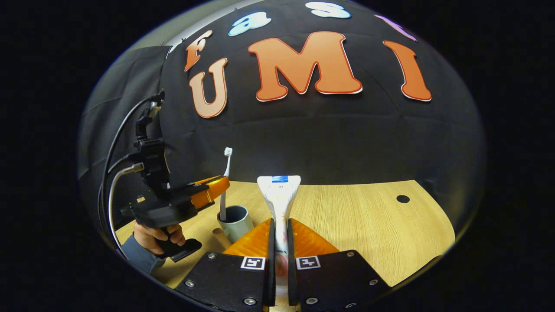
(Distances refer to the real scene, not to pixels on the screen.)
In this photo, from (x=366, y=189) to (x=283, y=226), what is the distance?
1.559 feet

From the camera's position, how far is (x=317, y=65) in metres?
0.321

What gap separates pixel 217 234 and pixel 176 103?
2.793 feet

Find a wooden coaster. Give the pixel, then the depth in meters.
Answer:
(221, 237), 0.227 meters

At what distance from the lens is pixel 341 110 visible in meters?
0.377

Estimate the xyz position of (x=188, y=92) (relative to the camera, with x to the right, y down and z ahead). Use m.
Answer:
(-0.505, -0.428, 0.552)

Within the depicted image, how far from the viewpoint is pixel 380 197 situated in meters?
0.377

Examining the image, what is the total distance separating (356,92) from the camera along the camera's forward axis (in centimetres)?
32.3

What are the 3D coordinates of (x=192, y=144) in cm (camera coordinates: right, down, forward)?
(-52.0, -10.4, 70.0)

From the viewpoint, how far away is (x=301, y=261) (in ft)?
0.204

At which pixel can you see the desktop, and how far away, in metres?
(368, 225), 0.281 metres

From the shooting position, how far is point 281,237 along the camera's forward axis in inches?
4.09

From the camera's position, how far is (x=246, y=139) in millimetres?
565

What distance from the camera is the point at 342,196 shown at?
17.69 inches

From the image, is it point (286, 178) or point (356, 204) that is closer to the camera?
point (286, 178)

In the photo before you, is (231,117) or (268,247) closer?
(268,247)

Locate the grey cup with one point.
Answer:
(235, 222)

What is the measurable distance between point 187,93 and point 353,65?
804 millimetres

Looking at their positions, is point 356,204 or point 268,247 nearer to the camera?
point 268,247

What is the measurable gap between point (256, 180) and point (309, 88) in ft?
1.643

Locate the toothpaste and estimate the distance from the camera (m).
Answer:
(280, 195), 0.150 m
